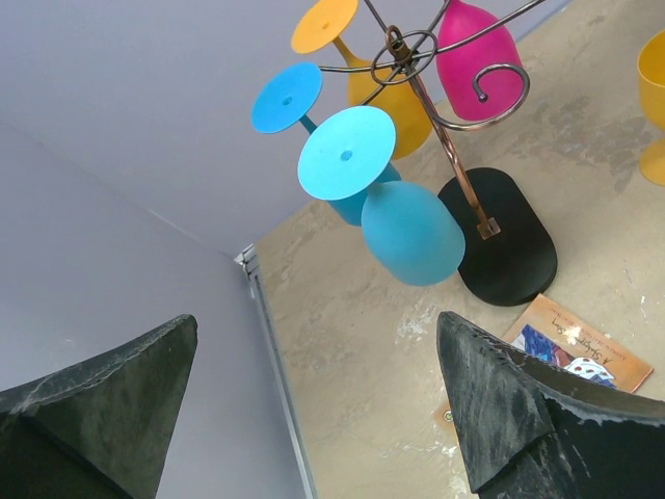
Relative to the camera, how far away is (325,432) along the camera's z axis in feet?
1.87

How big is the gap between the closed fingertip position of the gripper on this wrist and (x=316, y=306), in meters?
0.54

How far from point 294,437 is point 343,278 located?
257 millimetres

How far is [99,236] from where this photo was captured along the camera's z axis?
0.57 meters

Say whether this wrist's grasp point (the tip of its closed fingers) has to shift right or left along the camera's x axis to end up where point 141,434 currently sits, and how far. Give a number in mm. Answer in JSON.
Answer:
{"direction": "left", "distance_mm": 43}

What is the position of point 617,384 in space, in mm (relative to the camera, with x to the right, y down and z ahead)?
(290, 135, 413)

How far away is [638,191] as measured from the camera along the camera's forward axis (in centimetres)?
48.4

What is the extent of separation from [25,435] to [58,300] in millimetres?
470

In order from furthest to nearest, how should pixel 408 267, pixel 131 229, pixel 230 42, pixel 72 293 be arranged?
pixel 131 229 > pixel 230 42 > pixel 72 293 > pixel 408 267

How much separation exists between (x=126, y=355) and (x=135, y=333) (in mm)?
474

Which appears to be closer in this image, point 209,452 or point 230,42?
point 209,452

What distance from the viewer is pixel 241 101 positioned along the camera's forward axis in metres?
0.64

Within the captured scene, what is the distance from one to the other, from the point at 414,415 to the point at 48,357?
0.42 m

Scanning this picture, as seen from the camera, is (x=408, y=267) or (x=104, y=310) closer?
(x=408, y=267)

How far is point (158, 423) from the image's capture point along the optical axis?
114 millimetres

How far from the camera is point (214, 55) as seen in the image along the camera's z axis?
22.78 inches

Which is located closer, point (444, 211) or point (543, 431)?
point (543, 431)

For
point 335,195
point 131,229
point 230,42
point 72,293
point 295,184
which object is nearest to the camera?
point 335,195

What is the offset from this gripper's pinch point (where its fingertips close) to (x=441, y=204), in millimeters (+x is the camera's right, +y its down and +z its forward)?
(97, -67, 198)

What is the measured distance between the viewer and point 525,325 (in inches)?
18.88

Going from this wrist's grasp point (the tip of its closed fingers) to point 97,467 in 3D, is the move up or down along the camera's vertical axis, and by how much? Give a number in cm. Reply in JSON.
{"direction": "down", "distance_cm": 2.1}

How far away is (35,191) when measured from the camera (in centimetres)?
51.9

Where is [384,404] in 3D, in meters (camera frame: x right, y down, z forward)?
(0.064, 0.204, 0.543)

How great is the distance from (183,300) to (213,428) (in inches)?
8.19

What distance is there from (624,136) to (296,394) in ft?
1.92

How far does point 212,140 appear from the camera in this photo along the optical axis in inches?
26.24

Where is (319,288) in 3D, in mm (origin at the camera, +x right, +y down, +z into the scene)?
(-31, 60, 693)
